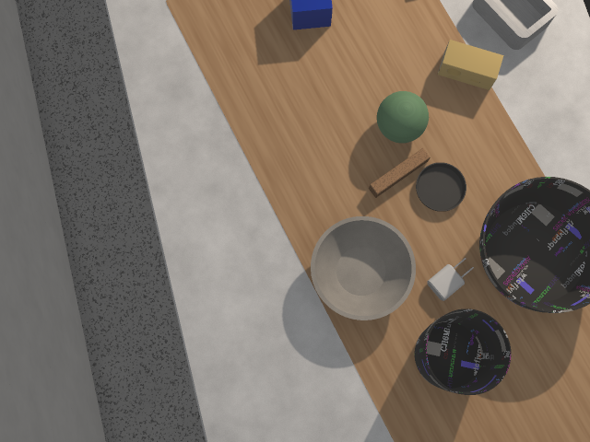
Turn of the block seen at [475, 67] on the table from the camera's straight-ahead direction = 72 deg
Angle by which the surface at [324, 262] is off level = 48 deg
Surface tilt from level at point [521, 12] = 0 deg
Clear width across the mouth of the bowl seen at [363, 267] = 10 cm
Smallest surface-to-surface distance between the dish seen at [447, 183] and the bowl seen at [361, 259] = 5 cm
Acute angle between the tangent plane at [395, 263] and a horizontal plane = 45 deg
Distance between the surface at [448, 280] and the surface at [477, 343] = 7 cm
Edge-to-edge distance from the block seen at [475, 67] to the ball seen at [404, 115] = 5 cm
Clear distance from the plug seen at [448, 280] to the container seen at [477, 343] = 2 cm
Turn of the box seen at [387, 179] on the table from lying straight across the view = 35 deg
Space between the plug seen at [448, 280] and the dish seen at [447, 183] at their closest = 6 cm
